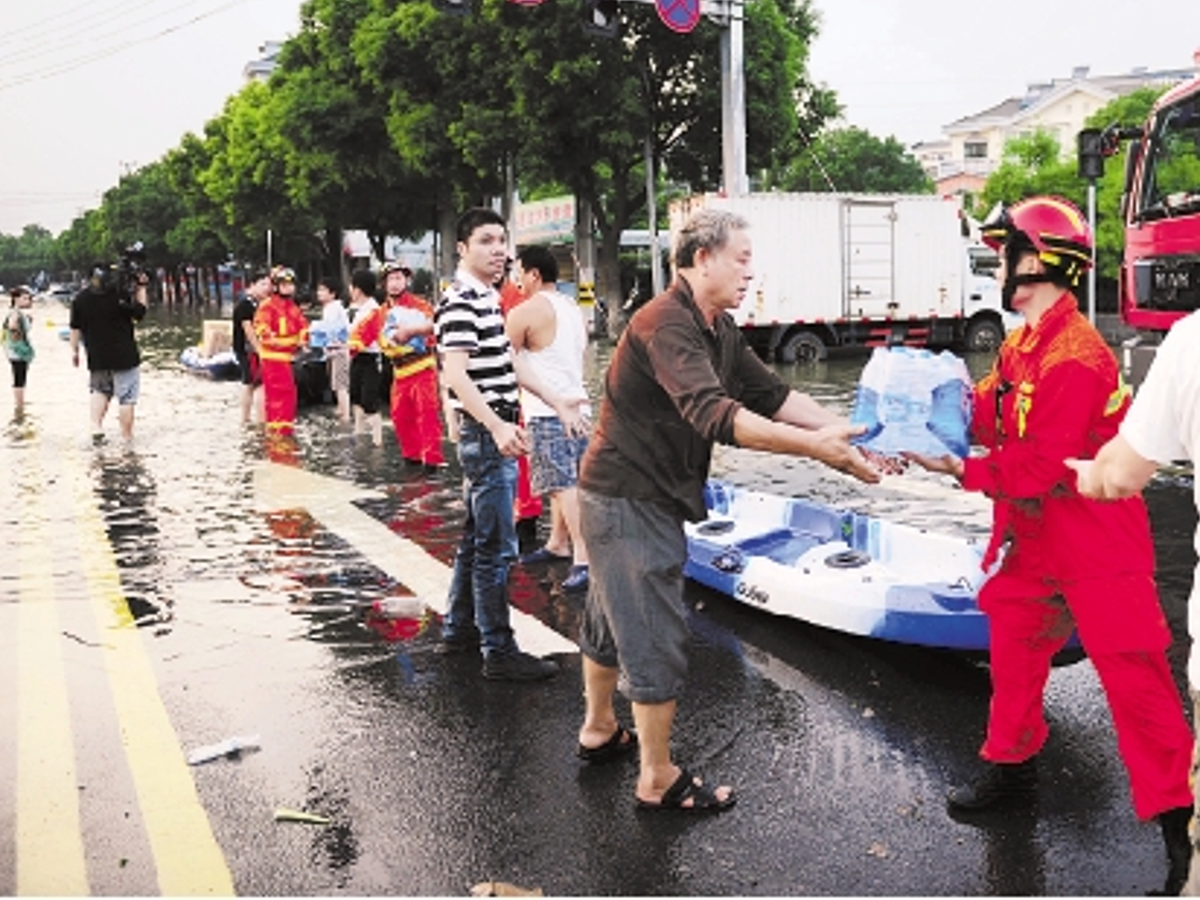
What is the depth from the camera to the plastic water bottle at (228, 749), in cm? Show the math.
Edges: (186, 760), (260, 740)
Physical size parallel to the image plane: about 27.9 cm
Apparent size = sqrt((260 - 186)^2 + (760 - 740)^2) = 77 px
Focal length: about 1180 px
Depth = focal length * physical size / apparent size = 1180 * 27.9 / 77 = 427.6 cm
